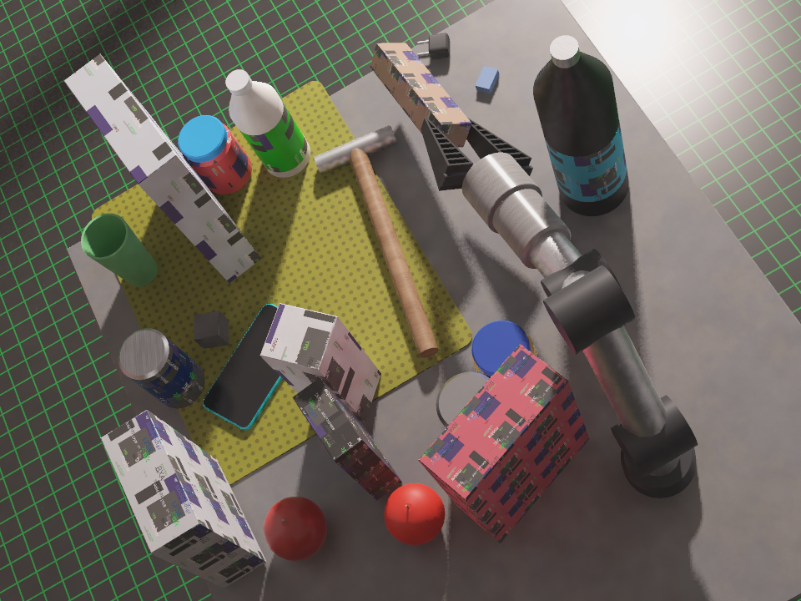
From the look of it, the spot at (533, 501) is 4.7 feet from the camera.
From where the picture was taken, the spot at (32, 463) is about 7.7 feet away.
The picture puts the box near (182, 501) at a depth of 4.3 feet.
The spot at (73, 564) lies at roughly 7.3 feet from the camera.
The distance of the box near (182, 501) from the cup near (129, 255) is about 1.3 feet.
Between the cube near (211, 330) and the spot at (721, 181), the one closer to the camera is the cube near (211, 330).
